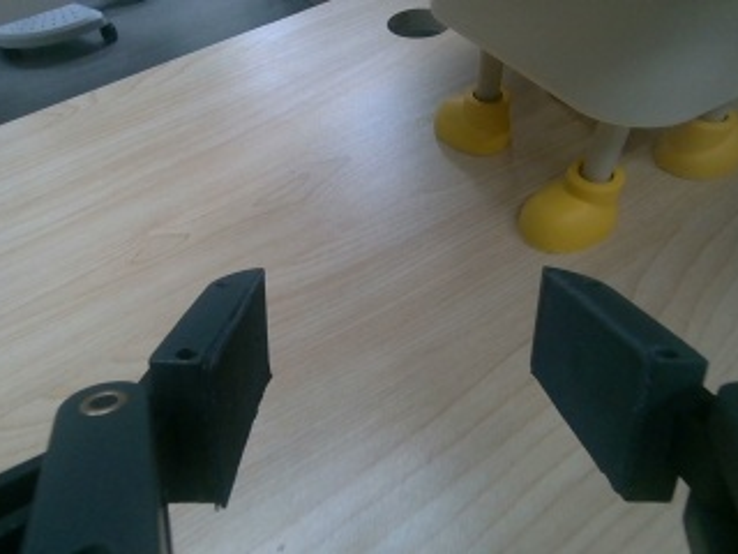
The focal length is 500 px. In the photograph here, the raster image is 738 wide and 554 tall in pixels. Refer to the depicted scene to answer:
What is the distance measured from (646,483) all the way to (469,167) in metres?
0.223

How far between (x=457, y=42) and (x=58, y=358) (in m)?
0.325

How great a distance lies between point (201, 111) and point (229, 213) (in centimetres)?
10.6

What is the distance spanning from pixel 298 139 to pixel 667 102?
0.199 meters

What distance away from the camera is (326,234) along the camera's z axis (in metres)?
0.253

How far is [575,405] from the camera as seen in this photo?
3.53 inches

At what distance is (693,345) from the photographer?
20.3 cm

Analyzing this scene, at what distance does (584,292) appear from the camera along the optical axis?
91 mm

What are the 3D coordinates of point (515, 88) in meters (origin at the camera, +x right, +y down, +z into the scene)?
(0.093, -0.120, 0.323)

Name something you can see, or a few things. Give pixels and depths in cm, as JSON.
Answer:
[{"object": "yellow feet", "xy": [568, 213], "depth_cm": 22.9}]

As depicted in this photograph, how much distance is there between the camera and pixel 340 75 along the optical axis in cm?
34.8

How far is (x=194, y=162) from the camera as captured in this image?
29.7 centimetres

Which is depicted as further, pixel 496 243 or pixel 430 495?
pixel 496 243

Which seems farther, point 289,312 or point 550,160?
point 550,160

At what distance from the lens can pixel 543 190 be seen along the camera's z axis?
0.239 metres

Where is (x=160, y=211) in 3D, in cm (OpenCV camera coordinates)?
(-11.5, -3.6, 27.2)

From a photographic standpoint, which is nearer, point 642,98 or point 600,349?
point 600,349

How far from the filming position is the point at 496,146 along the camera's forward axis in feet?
0.929
